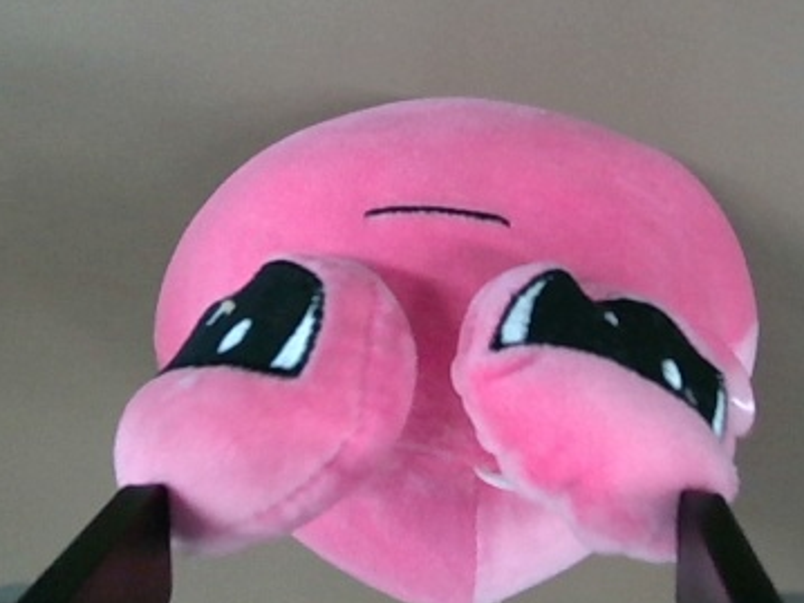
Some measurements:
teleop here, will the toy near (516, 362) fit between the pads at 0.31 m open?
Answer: yes
